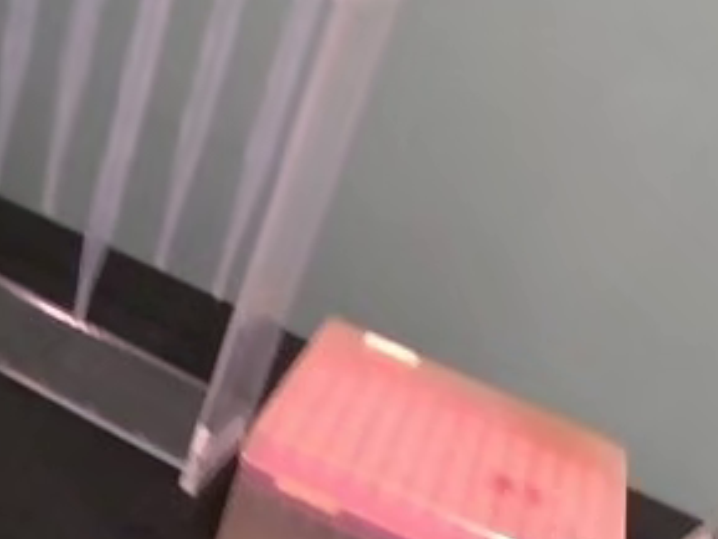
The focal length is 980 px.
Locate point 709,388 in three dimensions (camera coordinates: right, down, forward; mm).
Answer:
(249, 85, 719)

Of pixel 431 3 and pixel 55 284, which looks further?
pixel 431 3

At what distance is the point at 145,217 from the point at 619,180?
35.8 cm

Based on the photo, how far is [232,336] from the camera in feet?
1.019

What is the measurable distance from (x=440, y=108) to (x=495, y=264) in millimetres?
122

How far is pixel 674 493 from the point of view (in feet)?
2.482

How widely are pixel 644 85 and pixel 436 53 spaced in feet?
0.456

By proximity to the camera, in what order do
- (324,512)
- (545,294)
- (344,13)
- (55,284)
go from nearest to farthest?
(344,13) < (324,512) < (55,284) < (545,294)

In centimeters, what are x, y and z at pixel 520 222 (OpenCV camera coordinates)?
(11.4, -3.4, 71.1)

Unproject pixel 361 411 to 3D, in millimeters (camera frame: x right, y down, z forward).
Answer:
(0, 46, 319)

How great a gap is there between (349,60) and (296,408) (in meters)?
0.109

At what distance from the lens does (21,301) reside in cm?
38.6

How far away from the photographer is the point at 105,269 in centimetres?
43.8

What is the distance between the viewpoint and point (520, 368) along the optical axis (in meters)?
0.753

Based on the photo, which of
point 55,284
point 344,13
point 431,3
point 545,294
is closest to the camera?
point 344,13

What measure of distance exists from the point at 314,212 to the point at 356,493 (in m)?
0.092

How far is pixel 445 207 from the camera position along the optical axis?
0.722 m

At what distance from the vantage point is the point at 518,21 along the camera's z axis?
66.1 cm

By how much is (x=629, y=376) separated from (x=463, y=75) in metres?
0.251

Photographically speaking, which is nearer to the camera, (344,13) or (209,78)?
(344,13)

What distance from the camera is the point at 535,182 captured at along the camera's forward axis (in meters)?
0.697

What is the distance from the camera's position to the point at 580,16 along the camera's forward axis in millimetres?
650

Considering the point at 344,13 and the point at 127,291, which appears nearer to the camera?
the point at 344,13
